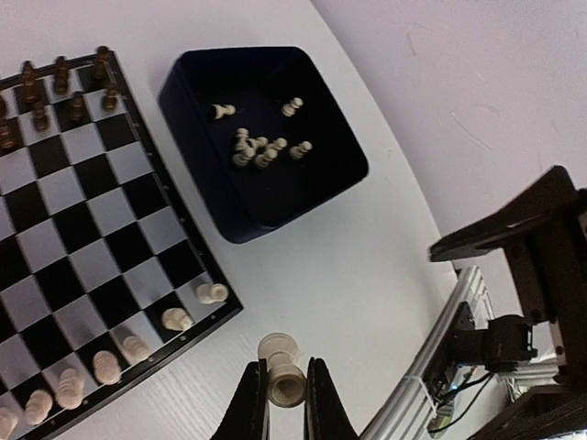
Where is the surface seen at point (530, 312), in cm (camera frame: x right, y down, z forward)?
(14.6, 5.8, 13.9)

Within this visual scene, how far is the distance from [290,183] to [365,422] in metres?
0.311

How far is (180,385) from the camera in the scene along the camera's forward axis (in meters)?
0.225

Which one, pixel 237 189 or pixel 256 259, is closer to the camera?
pixel 237 189

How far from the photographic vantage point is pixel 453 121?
0.473 metres

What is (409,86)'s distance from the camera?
1.644 ft

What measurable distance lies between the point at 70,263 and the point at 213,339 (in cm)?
13.6

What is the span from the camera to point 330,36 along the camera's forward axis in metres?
0.517

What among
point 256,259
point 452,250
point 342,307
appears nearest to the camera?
point 452,250

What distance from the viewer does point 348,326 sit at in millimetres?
349

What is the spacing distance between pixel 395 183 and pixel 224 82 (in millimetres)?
313

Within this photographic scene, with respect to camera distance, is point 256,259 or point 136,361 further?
point 256,259

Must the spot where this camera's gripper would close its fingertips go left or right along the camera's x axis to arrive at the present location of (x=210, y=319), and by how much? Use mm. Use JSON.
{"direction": "left", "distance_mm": 61}

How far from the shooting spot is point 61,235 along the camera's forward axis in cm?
19.1

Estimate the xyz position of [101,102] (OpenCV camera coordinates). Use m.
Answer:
(-0.164, -0.101, 0.233)

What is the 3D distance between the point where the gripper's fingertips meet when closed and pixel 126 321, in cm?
16.4

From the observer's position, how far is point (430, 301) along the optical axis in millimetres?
466

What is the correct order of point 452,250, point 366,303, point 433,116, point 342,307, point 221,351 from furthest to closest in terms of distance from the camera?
point 433,116 → point 366,303 → point 342,307 → point 221,351 → point 452,250

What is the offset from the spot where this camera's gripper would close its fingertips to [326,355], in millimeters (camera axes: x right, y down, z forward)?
(47, 102, 227)

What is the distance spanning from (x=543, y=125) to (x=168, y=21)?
56.7 centimetres

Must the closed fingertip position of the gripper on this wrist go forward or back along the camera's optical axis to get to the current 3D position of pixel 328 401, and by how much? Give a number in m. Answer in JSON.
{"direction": "back", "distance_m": 0.026}

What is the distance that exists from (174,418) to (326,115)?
0.363 metres

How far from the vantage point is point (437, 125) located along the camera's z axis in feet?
1.622

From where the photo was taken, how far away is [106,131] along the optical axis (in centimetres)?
23.1

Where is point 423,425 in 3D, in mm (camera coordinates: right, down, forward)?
(210, 320, 366)

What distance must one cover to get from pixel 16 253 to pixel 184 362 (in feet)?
0.529
